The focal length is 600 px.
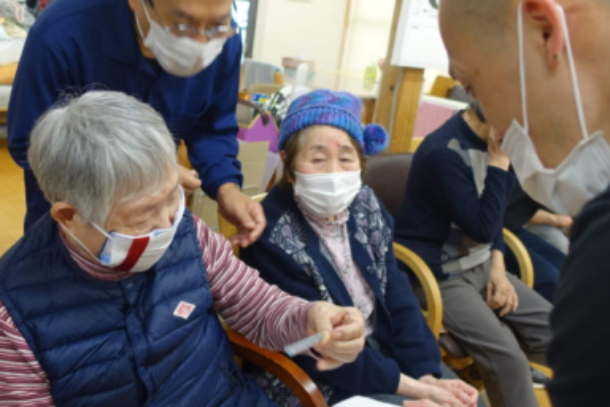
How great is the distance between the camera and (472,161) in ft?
7.35

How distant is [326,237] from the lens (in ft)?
6.14

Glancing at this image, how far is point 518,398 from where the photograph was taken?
2.19 m

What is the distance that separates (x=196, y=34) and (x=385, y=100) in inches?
69.2

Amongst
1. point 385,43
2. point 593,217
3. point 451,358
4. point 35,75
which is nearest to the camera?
point 593,217

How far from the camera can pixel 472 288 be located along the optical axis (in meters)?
2.31

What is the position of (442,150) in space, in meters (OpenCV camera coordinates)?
(0.49, -0.19, 2.23)

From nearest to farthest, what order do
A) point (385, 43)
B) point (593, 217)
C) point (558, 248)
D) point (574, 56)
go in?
point (593, 217) → point (574, 56) → point (558, 248) → point (385, 43)

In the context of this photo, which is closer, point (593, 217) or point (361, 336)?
point (593, 217)

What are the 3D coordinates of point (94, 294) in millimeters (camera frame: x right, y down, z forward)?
(-435, 189, 1216)

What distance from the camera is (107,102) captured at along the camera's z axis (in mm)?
1208

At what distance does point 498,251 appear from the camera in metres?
2.45

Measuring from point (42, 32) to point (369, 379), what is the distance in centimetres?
126

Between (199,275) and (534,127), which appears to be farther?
(199,275)

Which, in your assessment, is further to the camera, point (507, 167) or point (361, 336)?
point (507, 167)

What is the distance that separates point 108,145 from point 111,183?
0.07m

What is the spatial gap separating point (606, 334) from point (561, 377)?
2.7 inches

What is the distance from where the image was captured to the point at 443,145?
2.24m

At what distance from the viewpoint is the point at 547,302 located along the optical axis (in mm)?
2491

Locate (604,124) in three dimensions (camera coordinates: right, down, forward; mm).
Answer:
(349, -92, 740)

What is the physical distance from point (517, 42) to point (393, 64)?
2.30 metres

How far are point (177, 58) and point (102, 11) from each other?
0.24 m

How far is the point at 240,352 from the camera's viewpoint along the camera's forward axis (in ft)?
5.17
